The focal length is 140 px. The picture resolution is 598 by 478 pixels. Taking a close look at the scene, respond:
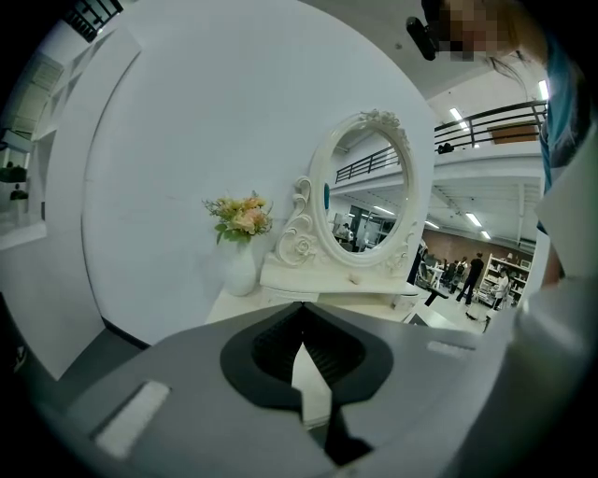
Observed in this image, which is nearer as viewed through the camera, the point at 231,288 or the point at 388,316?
the point at 231,288

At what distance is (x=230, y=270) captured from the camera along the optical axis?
398 millimetres

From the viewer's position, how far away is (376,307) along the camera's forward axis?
520 mm

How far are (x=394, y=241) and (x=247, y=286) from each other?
0.656 m

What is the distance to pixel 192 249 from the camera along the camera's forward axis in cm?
45.9

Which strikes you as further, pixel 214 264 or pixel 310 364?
pixel 214 264

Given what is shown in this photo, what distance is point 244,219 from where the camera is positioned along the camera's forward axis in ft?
1.187

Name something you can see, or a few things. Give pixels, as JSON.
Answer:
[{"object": "oval mirror", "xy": [363, 200]}]

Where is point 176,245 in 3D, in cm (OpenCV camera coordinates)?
(-47.7, 3.2, 44.1)

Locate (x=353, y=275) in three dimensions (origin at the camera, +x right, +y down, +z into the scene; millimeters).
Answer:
(208, 153, 522)

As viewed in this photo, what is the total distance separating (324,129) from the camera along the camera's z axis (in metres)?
0.459

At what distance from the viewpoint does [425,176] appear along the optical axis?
23.50 inches

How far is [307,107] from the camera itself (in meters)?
0.429

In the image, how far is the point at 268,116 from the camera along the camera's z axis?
41.6cm

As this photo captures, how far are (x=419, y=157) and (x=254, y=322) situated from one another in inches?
36.49

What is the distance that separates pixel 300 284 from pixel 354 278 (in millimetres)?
228

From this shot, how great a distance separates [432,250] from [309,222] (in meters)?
5.085

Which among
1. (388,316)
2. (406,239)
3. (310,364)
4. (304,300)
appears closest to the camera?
(310,364)
